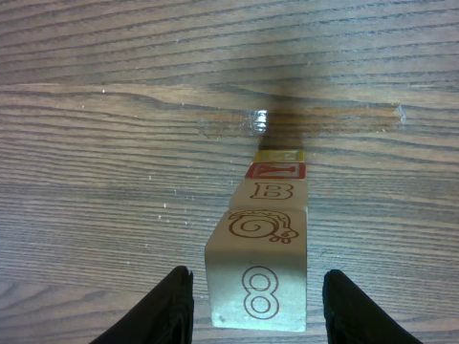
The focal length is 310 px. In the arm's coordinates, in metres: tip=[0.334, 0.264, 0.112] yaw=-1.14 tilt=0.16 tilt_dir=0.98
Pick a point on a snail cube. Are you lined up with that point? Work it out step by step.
Snail cube: at (256, 244)
Going straight down, the gripper lands at: (265, 284)
Error right in the image ≈ -0.003 m
Error up in the image ≈ 0.015 m
Image right, in the arm's axes = (cos(yaw), sin(yaw)) = (cos(-1.14), sin(-1.14)) = (0.418, -0.909)
Image up, in the arm's axes = (-sin(yaw), cos(yaw)) = (0.909, 0.418)
Move = error right · image right + error up · image up = -0.003 · (0.418, -0.909) + 0.015 · (0.909, 0.418) = (0.012, 0.009) m
Target = tip + move = (0.334, 0.264) + (0.012, 0.009) = (0.346, 0.273) m
Distance to move = √(0.012² + 0.009²) = 0.015 m
Lined up (within 0.02 m)? 0.015 < 0.02, so yes
